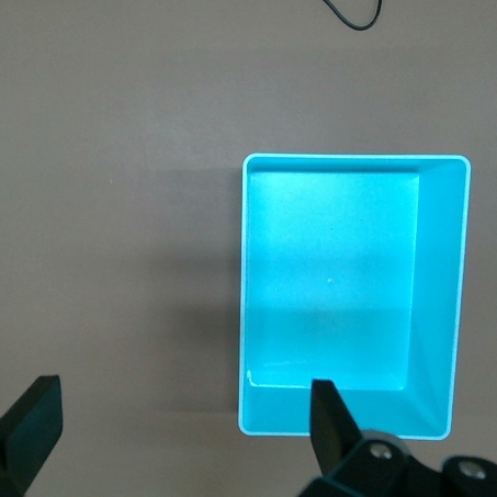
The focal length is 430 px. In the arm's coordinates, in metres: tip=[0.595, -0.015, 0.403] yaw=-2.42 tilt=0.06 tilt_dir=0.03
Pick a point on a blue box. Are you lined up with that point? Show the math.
Blue box: at (354, 238)
Going straight down, the gripper lands at: (221, 257)
Gap right in the picture ≈ 0.175 m
Gap up in the picture ≈ 0.025 m
Picture right, in the arm's axes = (cos(yaw), sin(yaw)) = (cos(-2.42), sin(-2.42)) = (-0.751, -0.661)
Picture up, in the arm's axes = (-sin(yaw), cos(yaw)) = (0.661, -0.751)
Move = gap right · picture right + gap up · picture up = 0.175 · (-0.751, -0.661) + 0.025 · (0.661, -0.751) = (-0.115, -0.134) m
Target = tip + move = (0.595, -0.015) + (-0.115, -0.134) = (0.480, -0.149) m
Length of the move = √((-0.115)² + (-0.134)²) = 0.177 m
Lined up (within 0.02 m)? 0.177 ≥ 0.02, so no
